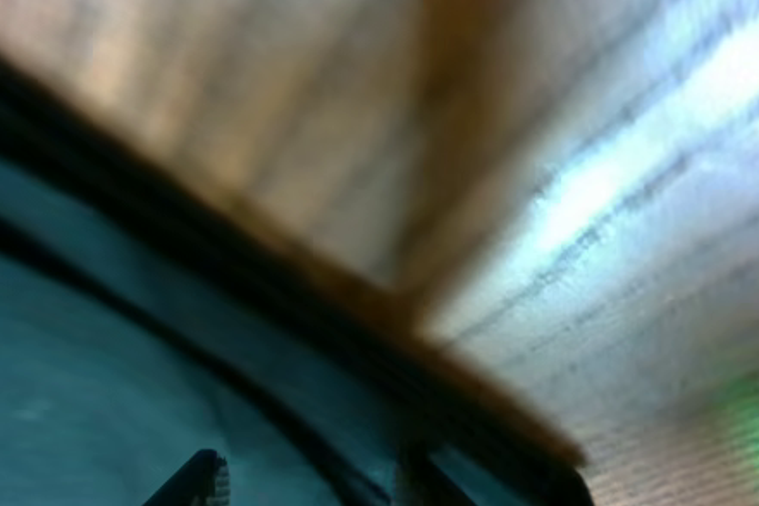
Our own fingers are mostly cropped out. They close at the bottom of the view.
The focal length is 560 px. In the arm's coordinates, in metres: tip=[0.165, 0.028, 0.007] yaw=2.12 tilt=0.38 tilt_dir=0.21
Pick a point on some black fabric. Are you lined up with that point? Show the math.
Black fabric: at (35, 333)
Spot straight below the gripper: (316, 422)
Offset right in the image: about -0.051 m
Offset up in the image: about 0.015 m
Image right, in the arm's axes = (cos(yaw), sin(yaw)) = (cos(2.12), sin(2.12)) = (-0.522, 0.853)
Image up, in the arm's axes = (-sin(yaw), cos(yaw)) = (-0.853, -0.522)
Move = offset right * image right + offset up * image up = -0.051 * (-0.522, 0.853) + 0.015 * (-0.853, -0.522) = (0.014, -0.051) m
New position = tip + move = (0.165, 0.028) + (0.014, -0.051) = (0.179, -0.023) m
Length of the move = sqrt(0.014^2 + (-0.051)^2) = 0.053 m
Lined up (within 0.02 m)? 0.053 >= 0.02, so no
